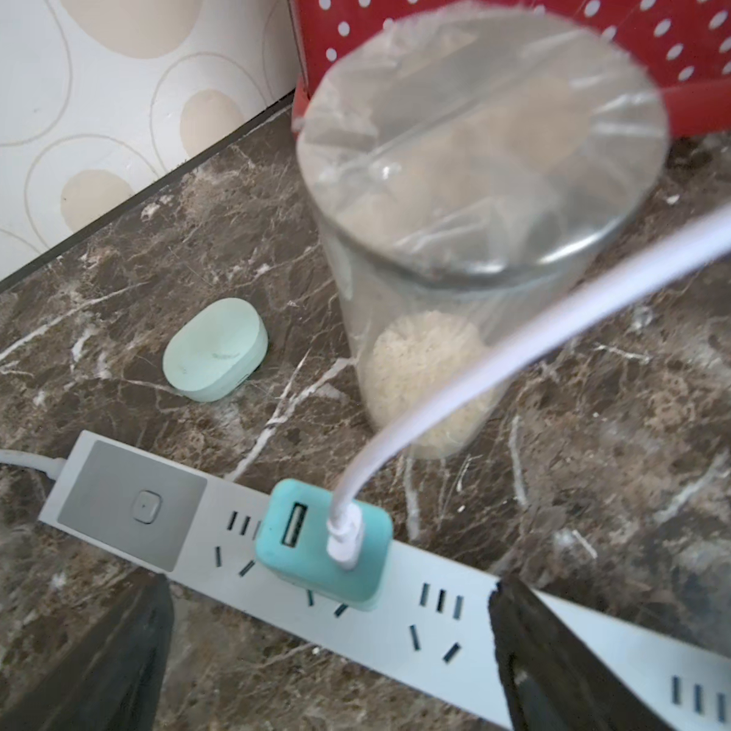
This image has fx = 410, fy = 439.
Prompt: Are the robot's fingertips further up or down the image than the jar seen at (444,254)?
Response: down

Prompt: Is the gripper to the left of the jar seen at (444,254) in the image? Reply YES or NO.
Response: YES

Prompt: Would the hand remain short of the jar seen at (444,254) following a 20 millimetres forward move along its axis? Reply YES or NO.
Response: NO

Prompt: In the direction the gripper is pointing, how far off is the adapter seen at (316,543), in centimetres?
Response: 3 centimetres

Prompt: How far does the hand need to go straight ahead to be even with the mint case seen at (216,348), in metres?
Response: 0.14 metres

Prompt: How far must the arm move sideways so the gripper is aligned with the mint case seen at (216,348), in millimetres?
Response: 60 millimetres to the left

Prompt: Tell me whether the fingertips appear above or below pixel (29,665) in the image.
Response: above

